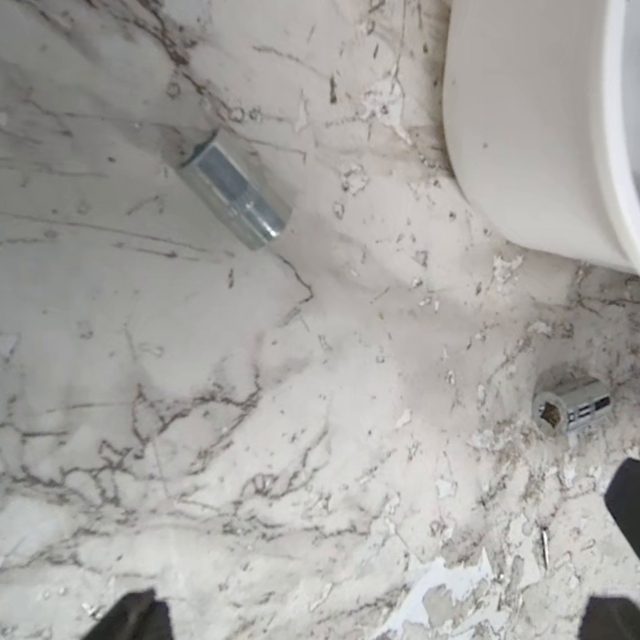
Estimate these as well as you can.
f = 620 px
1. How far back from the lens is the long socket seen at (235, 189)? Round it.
13 centimeters
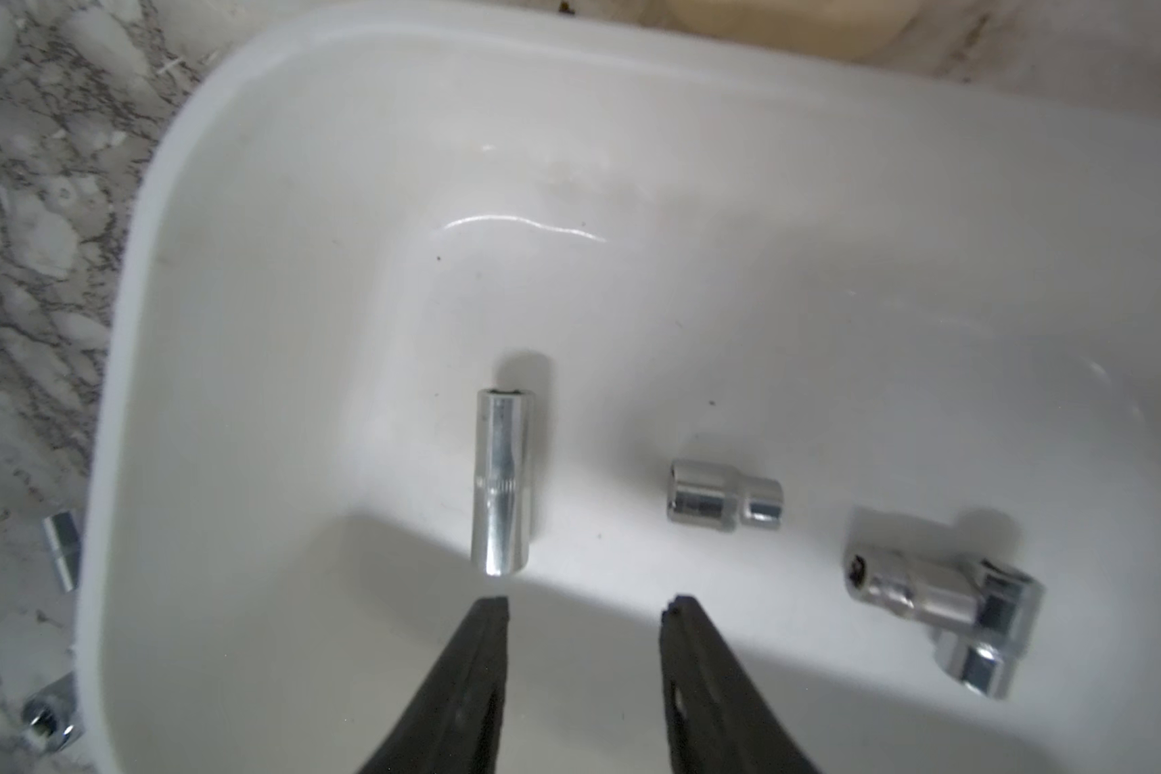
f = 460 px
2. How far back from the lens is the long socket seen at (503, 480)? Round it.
14 centimeters
